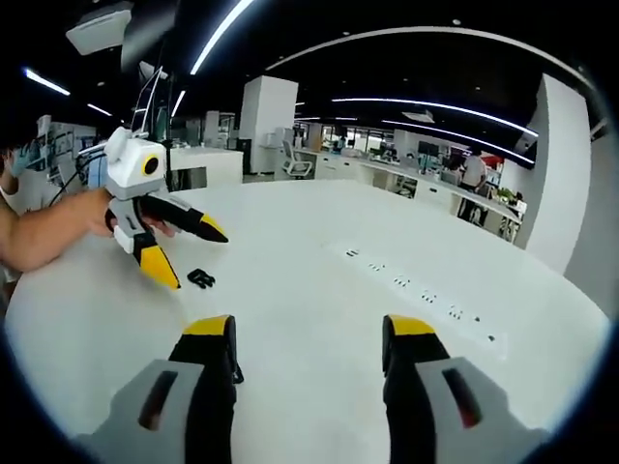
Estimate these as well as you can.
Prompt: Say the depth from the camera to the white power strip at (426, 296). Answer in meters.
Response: 0.209

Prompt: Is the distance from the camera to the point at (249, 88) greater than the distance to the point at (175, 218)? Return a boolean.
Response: True

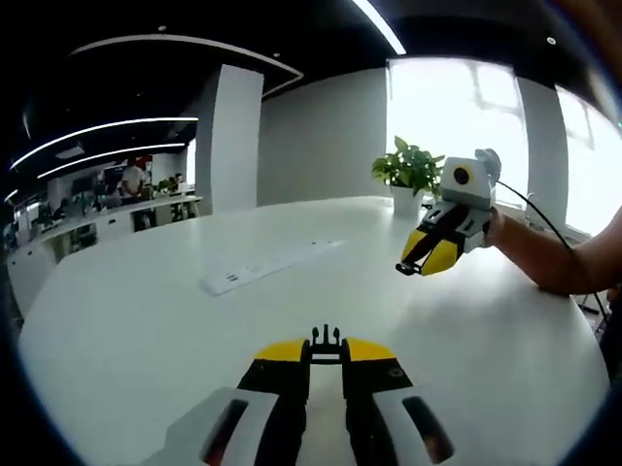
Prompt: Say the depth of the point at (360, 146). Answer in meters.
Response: 2.322

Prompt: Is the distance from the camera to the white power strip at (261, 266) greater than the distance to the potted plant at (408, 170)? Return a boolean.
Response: False

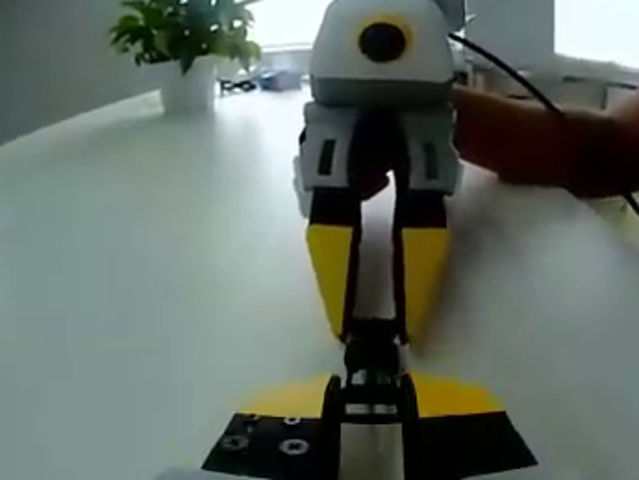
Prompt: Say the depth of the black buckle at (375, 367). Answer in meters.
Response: 0.125

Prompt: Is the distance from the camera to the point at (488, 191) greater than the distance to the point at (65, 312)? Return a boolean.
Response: True

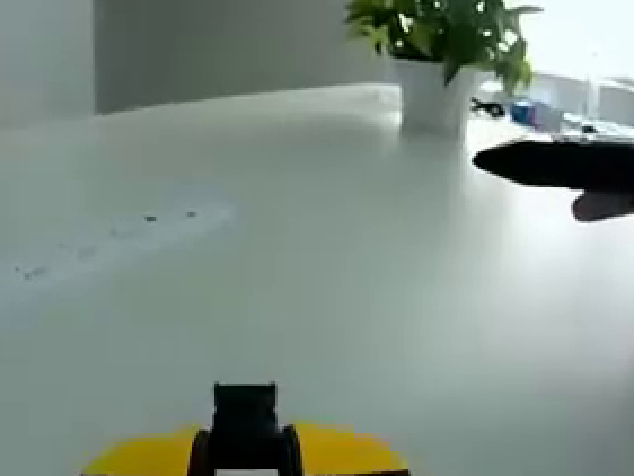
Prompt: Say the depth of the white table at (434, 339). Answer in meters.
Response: 0.253

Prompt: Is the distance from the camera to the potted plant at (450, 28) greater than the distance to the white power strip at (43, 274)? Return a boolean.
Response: True

